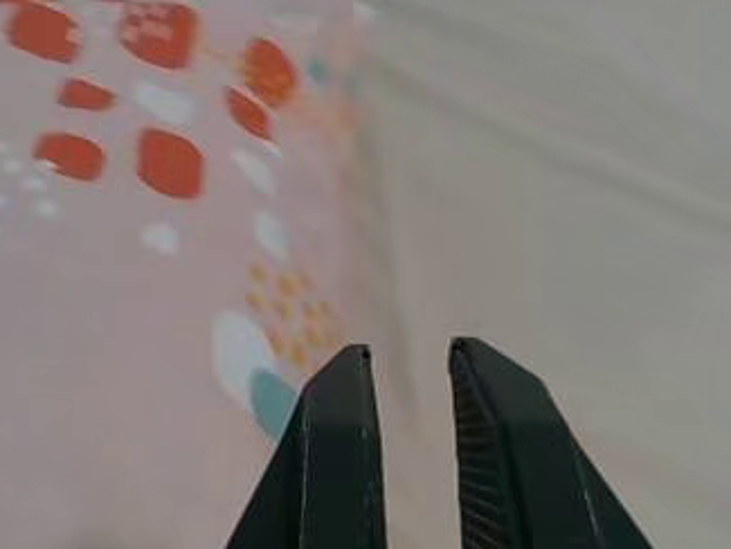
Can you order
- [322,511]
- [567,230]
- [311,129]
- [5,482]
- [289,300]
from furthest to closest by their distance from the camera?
[567,230] > [311,129] > [289,300] > [5,482] > [322,511]

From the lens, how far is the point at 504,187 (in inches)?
20.90

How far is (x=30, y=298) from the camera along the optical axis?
22.5 cm

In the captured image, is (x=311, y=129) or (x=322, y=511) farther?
(x=311, y=129)

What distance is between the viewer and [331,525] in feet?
0.253

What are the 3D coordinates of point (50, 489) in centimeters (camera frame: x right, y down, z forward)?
(-6.9, 4.7, 19.5)

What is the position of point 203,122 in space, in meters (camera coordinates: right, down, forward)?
(-0.058, -0.054, 0.320)

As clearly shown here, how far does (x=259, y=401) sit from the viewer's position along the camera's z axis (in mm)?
245

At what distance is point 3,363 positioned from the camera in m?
0.210

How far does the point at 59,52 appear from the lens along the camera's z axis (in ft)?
1.018

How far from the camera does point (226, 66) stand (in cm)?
36.3

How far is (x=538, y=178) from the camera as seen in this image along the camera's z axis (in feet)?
1.768

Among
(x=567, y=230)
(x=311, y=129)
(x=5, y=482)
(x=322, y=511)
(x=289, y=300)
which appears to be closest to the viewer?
(x=322, y=511)

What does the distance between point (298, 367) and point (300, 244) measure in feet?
0.191

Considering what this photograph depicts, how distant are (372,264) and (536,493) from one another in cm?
38.6

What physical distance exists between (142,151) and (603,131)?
1.225 ft

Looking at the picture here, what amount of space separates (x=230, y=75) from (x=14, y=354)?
18.2cm

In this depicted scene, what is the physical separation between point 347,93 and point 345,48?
4.1cm

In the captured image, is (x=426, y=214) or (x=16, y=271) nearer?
(x=16, y=271)

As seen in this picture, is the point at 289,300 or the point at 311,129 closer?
the point at 289,300

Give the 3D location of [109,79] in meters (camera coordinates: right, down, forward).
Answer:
(-0.090, -0.068, 0.311)

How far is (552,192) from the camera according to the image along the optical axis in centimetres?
53.0
